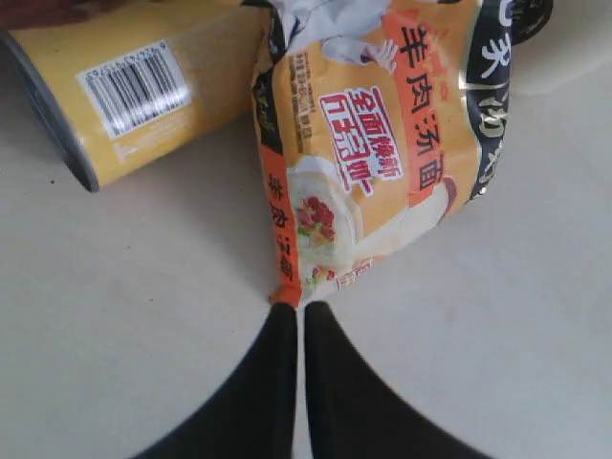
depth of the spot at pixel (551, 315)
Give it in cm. around 30.4 cm
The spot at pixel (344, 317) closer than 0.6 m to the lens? yes
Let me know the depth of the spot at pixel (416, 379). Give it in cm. around 26.0 cm
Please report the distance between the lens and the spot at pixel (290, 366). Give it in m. around 0.087 m
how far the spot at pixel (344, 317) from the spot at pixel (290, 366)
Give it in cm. around 17.1 cm
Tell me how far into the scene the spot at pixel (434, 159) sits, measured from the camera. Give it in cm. around 21.3 cm
